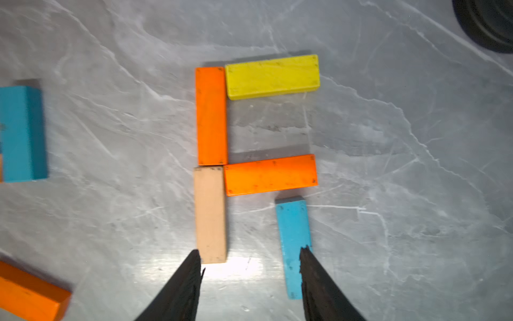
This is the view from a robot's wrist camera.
fingers to the tan spine plank near <210, 214> forward along the gripper's axis: 7.3 cm
the teal side plank near <291, 228> distance from lens: 17.8 cm
the yellow top bar vertical alignment error from the gripper's centerline, hand camera: up 7.5 cm
lateral gap from the gripper to the orange spine plank near <210, 116>: left 4.1 cm
end effector lateral offset to the tan spine plank near <210, 214>: left 4.2 cm
